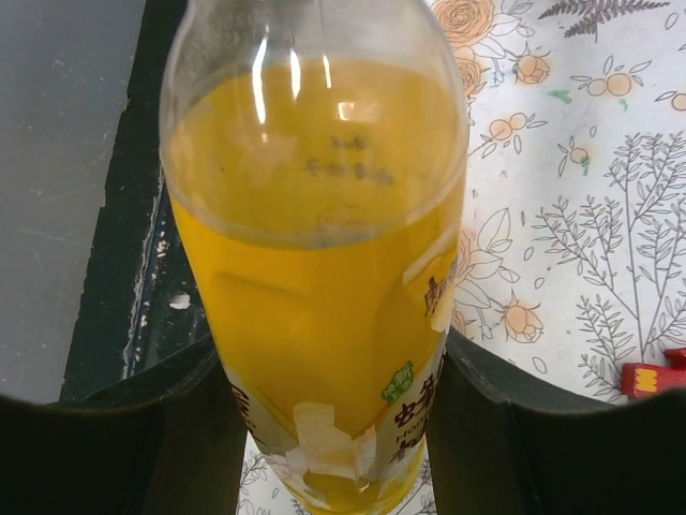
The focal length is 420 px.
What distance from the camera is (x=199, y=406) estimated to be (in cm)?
8.3

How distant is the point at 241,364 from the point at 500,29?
253 mm

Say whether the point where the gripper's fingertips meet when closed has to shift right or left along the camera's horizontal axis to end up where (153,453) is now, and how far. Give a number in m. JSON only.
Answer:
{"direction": "left", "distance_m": 0.027}

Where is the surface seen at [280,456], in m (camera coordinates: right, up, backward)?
(-0.015, -0.047, -0.101)

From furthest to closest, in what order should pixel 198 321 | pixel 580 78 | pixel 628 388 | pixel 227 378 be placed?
pixel 198 321, pixel 580 78, pixel 628 388, pixel 227 378

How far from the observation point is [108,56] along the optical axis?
1.163 feet

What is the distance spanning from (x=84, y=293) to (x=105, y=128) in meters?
0.13

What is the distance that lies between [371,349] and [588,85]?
0.22m

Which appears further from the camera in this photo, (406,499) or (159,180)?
(159,180)

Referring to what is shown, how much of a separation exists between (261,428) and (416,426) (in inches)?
1.43

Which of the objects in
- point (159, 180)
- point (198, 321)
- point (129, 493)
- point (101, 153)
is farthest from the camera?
point (101, 153)

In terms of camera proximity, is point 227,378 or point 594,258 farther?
point 594,258

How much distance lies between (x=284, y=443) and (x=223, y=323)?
3.7cm

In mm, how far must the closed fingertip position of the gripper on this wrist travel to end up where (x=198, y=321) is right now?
154

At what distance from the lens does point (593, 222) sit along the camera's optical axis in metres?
0.20

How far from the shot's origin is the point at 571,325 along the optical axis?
0.20 m

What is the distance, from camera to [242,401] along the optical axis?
90 mm

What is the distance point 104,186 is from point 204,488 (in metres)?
0.30

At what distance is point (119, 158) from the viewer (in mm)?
322

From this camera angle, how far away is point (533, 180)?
0.22 m

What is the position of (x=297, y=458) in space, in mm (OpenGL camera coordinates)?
(-11, -46, -98)

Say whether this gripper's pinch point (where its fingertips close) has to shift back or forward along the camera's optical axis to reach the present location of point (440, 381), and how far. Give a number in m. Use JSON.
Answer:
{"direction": "back", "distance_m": 0.042}

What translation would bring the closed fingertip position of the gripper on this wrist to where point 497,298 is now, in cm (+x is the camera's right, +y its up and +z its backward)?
(7.9, 0.1, -6.3)

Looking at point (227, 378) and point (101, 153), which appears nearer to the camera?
point (227, 378)

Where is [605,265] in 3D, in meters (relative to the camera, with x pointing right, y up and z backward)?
(0.125, -0.002, -0.199)

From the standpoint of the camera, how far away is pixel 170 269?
0.941 ft

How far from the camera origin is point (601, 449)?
1.84 inches
